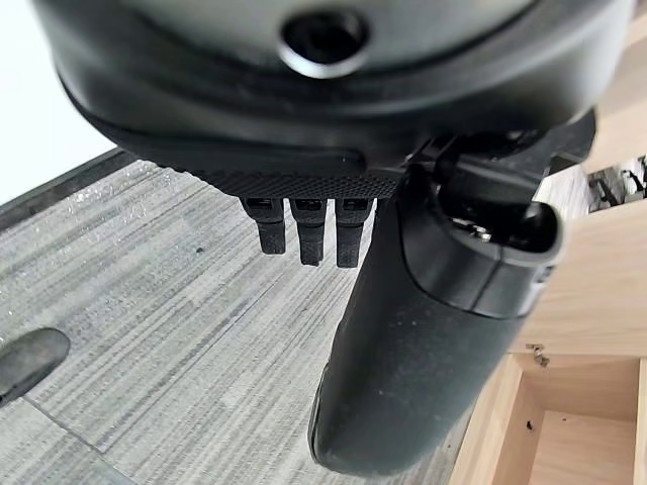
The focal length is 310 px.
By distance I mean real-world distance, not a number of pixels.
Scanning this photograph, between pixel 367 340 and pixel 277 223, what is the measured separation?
3.75 inches

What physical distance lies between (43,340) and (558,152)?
65.8cm

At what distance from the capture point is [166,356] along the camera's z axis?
561 mm

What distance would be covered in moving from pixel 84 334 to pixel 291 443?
0.449 m

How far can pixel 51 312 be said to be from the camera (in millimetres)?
481

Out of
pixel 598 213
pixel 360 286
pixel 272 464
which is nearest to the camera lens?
pixel 360 286

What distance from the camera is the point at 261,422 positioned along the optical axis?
63.8cm

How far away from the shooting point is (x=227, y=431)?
23.50 inches

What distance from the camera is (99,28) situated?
0.042 metres

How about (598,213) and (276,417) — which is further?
(598,213)

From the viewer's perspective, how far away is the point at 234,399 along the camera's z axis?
2.017 ft

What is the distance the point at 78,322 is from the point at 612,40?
661 millimetres

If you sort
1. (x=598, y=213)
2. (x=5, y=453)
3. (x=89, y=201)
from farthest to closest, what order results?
(x=598, y=213)
(x=89, y=201)
(x=5, y=453)

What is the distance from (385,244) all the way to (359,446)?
5.6cm

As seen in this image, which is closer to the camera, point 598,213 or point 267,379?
point 267,379

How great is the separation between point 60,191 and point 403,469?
0.655 meters

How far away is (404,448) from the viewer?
79mm

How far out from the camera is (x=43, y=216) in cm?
49.9

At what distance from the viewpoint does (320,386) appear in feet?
0.319

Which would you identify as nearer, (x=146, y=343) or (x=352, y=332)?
(x=352, y=332)

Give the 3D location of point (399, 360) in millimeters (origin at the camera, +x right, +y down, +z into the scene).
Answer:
(13, 23, 67)

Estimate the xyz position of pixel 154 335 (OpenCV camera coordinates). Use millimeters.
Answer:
(-330, 150, 556)

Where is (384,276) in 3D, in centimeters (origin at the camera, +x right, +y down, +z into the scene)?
(1.0, 0.5, 6.4)
